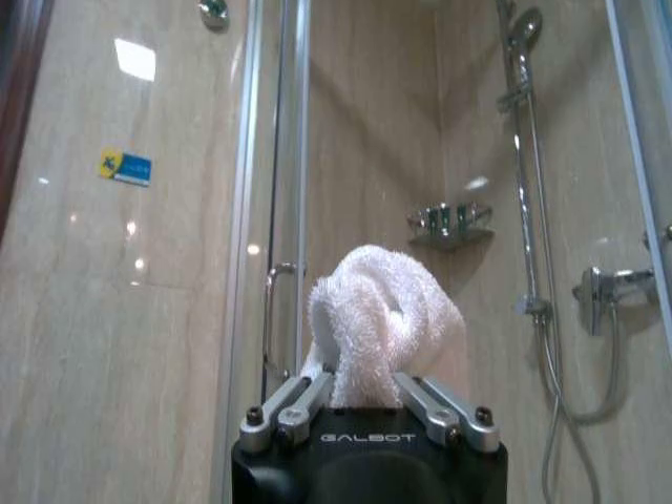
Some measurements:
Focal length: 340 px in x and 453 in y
point (215, 81) camera depth (cm) ... 115.2
estimated depth of point (169, 225) (cm) ... 101.4
point (64, 165) distance to camera (cm) ... 93.8
point (130, 116)-point (504, 236) closer to camera ... point (130, 116)
